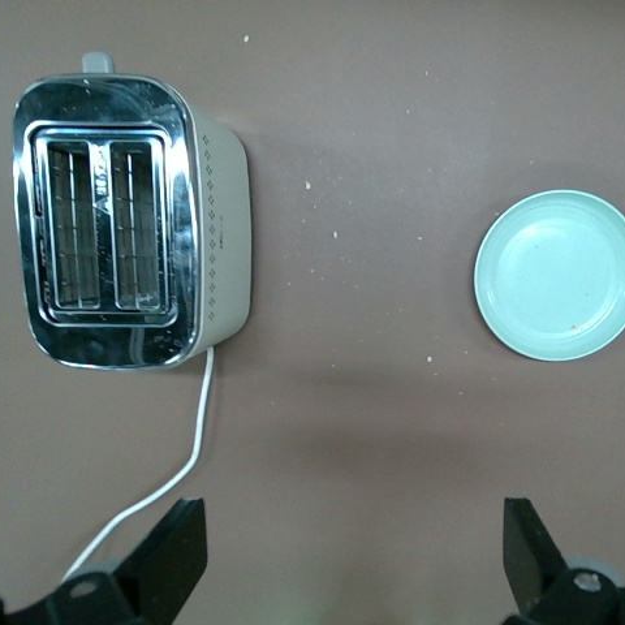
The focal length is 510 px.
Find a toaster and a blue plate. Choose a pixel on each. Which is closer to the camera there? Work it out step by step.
Toaster: pixel (133, 202), depth ≈ 44.2 cm
Blue plate: pixel (559, 272), depth ≈ 60.0 cm
Depths: 44.2 < 60.0
Closer to the camera: toaster
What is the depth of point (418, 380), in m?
0.626
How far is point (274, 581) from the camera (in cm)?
66.5
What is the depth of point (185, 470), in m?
0.638
